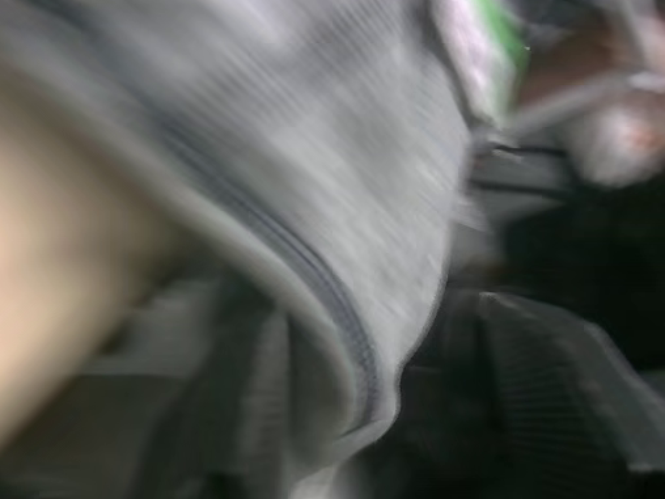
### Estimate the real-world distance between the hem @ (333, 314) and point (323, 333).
0.4cm

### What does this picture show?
A blurry close-up of grey fabric with a dark curved band near its edge, with dark shapes and cluttered, indistinct items behind it.

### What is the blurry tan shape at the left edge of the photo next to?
The grey fabric

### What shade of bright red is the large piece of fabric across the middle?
It isn't red; it's grey.

